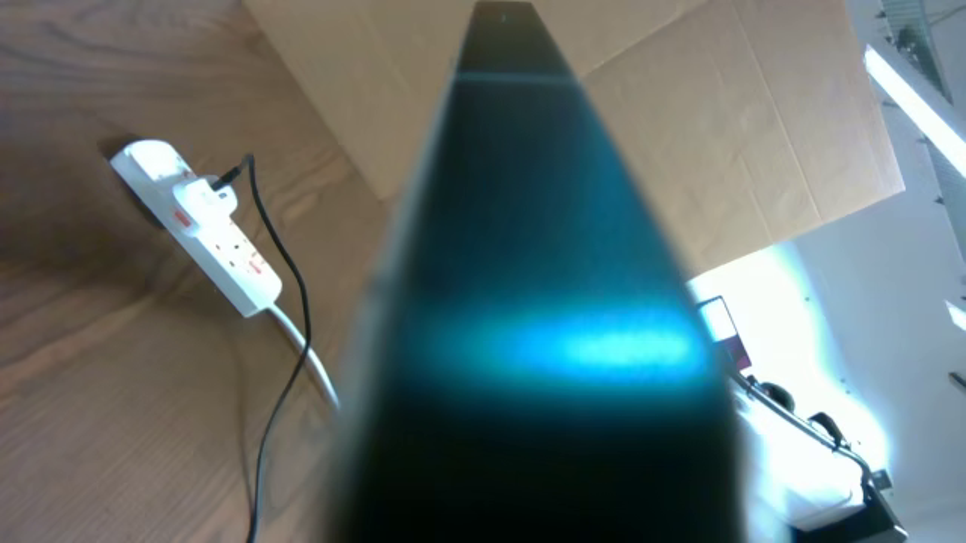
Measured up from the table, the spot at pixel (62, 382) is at 0.0 inches.
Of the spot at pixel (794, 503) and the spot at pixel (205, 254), the spot at pixel (794, 503) is higher.
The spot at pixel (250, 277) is 1.0 inches above the table.
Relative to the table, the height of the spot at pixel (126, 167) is 0.6 inches.
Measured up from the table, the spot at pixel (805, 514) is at 16.9 inches.
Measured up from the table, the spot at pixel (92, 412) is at 0.0 inches.
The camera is 16.7 inches above the table.
